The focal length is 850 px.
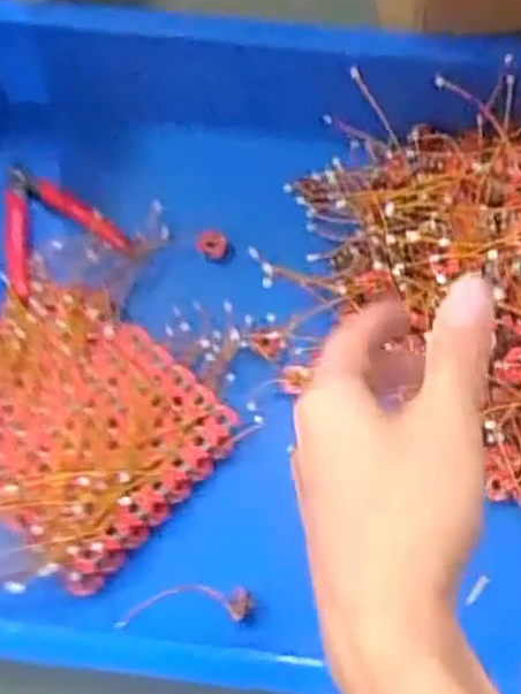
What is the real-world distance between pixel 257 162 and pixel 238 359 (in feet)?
0.502

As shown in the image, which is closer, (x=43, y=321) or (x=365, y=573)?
(x=365, y=573)

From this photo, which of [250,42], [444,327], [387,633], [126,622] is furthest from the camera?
[250,42]

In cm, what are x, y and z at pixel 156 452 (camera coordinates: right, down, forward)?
(-6.4, 6.7, 53.4)

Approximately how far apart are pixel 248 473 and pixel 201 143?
9.51 inches

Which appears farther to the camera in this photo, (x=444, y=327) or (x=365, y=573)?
(x=444, y=327)

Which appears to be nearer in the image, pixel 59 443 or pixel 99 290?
pixel 59 443

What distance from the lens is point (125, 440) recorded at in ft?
1.768

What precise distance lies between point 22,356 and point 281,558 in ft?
0.722

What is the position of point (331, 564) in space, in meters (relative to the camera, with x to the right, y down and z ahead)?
(0.021, 0.063, 0.241)

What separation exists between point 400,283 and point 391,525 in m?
0.325

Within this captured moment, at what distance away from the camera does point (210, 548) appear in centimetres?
53.0

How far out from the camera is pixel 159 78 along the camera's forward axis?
1.996ft

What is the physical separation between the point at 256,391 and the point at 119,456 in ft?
0.316

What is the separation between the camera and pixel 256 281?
60.2 centimetres

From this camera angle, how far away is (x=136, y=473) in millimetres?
521

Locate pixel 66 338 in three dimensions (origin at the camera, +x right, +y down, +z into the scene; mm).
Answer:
(-128, -4, 583)

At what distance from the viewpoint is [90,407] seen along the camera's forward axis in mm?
545

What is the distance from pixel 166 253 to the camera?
23.97 inches

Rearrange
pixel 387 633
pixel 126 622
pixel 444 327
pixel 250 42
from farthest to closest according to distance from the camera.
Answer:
pixel 250 42 > pixel 126 622 > pixel 444 327 > pixel 387 633

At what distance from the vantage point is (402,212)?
548 mm

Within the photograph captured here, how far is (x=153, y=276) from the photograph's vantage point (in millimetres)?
605

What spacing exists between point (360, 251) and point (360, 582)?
36.9 centimetres
